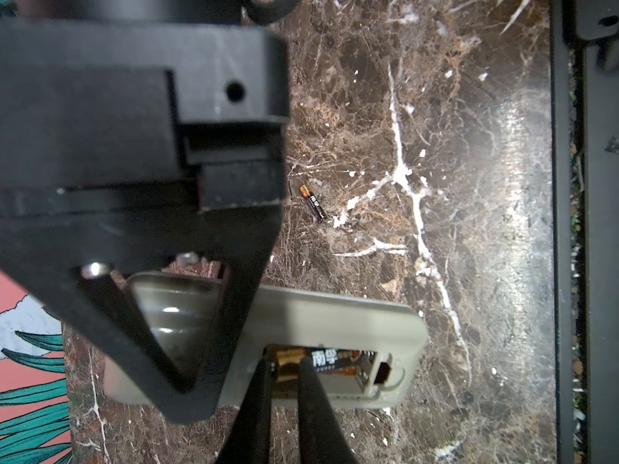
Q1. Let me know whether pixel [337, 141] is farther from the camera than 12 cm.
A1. Yes.

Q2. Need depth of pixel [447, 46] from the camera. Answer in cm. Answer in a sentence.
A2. It's roughly 24.3 cm from the lens.

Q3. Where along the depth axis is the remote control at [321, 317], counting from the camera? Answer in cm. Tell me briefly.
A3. 10.4 cm.

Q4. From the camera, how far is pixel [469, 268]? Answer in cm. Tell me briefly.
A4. 25.4 cm.

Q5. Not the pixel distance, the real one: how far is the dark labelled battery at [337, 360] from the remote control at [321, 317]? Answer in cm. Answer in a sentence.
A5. It's about 2.1 cm.

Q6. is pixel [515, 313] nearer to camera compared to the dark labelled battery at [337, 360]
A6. No.

